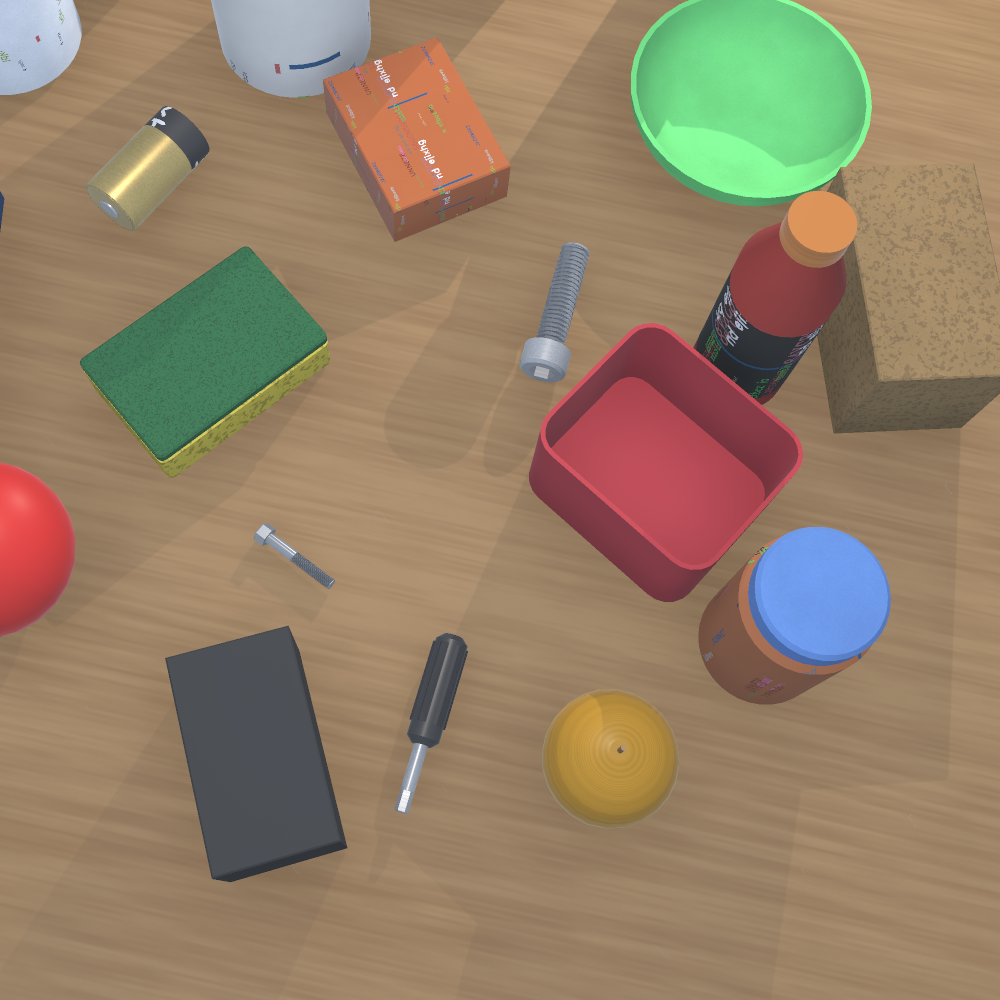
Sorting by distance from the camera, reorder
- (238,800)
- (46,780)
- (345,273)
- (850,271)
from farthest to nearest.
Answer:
(345,273) > (850,271) > (46,780) > (238,800)

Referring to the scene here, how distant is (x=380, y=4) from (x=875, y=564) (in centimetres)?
44.0

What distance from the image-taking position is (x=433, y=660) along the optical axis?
60.1 cm

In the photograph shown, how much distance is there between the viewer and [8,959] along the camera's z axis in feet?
1.841

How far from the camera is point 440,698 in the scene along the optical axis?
594mm

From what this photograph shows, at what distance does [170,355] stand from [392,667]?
18.9 centimetres

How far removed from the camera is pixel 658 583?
0.610 m

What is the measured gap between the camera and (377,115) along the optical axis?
0.674 meters

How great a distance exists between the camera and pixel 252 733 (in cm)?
54.1

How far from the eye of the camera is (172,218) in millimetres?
682

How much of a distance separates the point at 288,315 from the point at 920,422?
33.2 cm

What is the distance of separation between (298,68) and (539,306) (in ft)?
0.601

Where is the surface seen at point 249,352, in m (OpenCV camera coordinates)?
(-0.125, -0.073, 0.626)

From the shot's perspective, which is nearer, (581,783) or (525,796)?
(581,783)

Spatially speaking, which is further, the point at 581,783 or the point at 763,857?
the point at 763,857

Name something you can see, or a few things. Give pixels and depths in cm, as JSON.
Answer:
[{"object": "bowl", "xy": [749, 99], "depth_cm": 72.5}, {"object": "box", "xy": [913, 302], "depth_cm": 61.5}]

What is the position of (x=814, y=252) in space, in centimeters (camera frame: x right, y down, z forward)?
(13.3, -10.5, 53.1)

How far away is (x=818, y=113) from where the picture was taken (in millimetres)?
716
